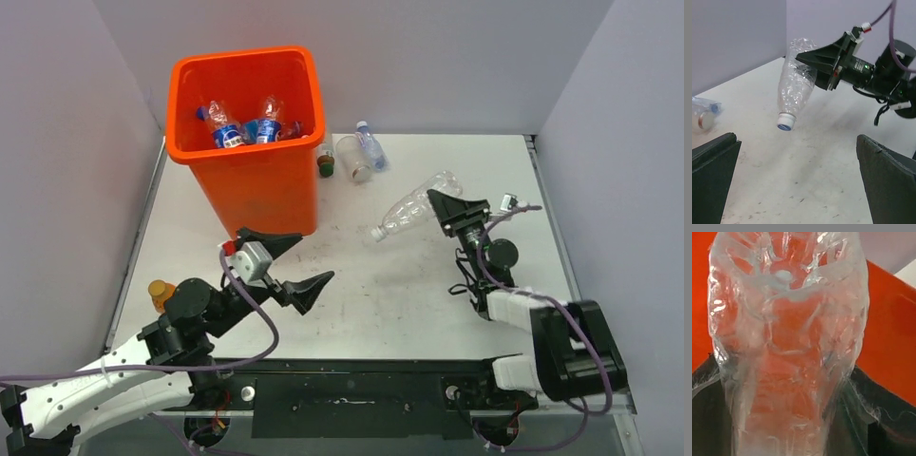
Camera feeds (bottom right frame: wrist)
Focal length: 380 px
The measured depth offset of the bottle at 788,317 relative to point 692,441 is 0.029m.
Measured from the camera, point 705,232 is 0.418m away.
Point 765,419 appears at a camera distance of 0.115m.
